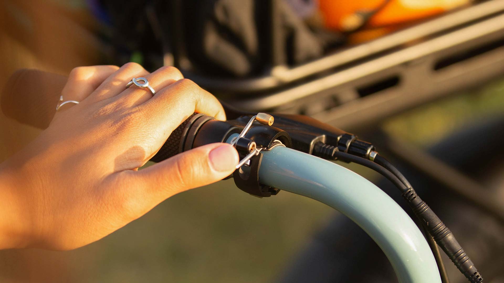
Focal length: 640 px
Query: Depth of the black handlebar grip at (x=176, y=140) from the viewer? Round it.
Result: 40 centimeters.
